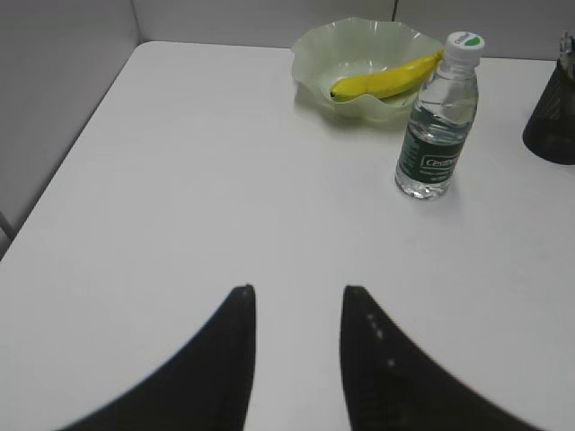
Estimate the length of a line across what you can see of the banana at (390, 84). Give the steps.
Real size ≈ 3.2 cm
Opposite edges: (386, 71), (393, 94)
Size in the image = √((393 − 386)² + (94 − 71)²) = 24 px
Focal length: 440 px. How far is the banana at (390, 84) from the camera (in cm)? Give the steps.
Distance = focal length × real size / size in the image = 440 × 3.2 / 24 = 58.7 cm
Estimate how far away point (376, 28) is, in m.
0.642
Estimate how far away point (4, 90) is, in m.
0.433
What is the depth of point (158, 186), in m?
0.496
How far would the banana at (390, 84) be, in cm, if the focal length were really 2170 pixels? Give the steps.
Distance = focal length × real size / size in the image = 2170 × 3.2 / 24 = 289.3 cm
